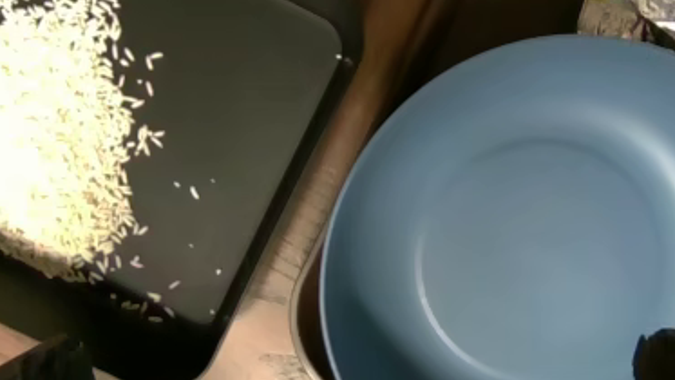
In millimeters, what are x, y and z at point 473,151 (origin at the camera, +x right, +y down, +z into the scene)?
(62, -18, 266)

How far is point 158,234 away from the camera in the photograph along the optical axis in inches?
11.16

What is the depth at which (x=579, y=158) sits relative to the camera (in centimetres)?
26.9

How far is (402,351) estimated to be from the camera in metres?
0.277

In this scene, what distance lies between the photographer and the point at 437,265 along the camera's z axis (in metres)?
0.279

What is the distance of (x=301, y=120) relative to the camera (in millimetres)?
274

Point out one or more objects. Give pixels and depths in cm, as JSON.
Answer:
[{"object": "black tray", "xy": [250, 67], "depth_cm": 27.2}, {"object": "dark blue plate", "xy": [574, 247], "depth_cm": 27.6}]

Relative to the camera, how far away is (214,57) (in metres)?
0.272

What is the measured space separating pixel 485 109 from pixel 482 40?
0.039 meters

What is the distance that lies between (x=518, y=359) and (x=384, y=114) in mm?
134

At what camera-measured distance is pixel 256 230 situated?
282mm

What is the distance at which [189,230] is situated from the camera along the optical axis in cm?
28.3

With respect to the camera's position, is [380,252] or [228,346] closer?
[380,252]

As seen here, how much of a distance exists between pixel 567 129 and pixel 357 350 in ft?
0.447

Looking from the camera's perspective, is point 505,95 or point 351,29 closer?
point 505,95

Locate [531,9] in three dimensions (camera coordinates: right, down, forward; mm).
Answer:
(90, -84, 266)

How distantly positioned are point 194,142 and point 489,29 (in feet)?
0.483

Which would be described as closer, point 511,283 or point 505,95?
point 505,95
